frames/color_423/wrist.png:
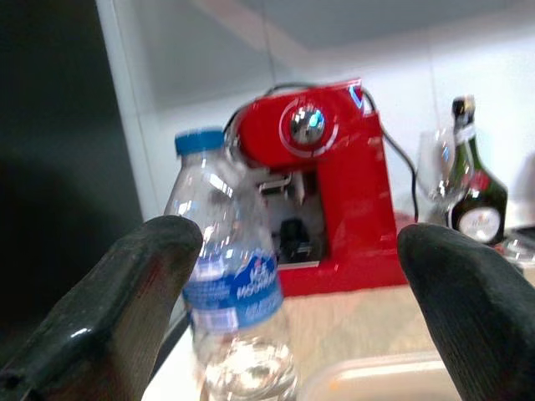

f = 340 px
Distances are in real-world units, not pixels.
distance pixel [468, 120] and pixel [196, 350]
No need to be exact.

Approx. 0.52m.

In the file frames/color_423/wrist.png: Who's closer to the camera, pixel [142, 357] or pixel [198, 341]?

Pixel [142, 357].

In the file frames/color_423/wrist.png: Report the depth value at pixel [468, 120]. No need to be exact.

Approx. 0.52m.

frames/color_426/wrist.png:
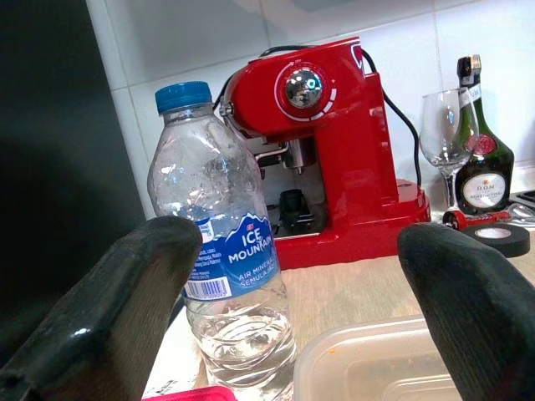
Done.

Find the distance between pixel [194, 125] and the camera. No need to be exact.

Approx. 0.19m.

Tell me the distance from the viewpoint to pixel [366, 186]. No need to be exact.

Approx. 0.43m.

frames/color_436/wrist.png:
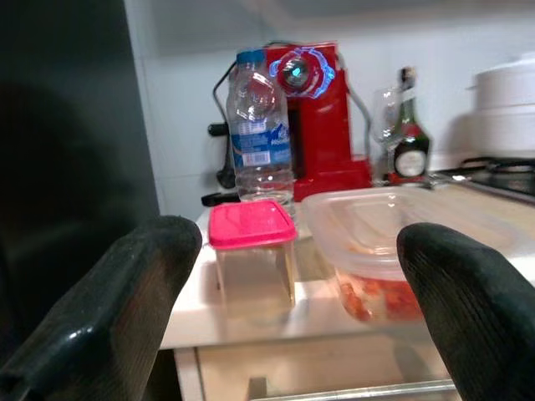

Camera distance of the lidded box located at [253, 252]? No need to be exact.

Approx. 0.23m.

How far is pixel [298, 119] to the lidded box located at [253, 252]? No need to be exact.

Approx. 0.44m.

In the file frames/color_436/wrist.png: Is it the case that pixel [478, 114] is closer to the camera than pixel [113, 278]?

No.

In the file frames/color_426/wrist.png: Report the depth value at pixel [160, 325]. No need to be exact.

Approx. 0.08m.

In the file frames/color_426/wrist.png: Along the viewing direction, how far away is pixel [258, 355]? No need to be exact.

Approx. 0.19m.

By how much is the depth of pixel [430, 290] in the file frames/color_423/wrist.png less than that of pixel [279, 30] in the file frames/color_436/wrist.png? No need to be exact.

0.70m.

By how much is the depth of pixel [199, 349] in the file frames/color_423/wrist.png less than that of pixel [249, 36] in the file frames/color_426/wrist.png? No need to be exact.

0.41m.

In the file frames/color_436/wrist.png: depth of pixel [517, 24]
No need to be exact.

Approx. 0.80m.

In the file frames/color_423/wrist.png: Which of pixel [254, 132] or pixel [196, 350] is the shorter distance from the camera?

Pixel [196, 350].

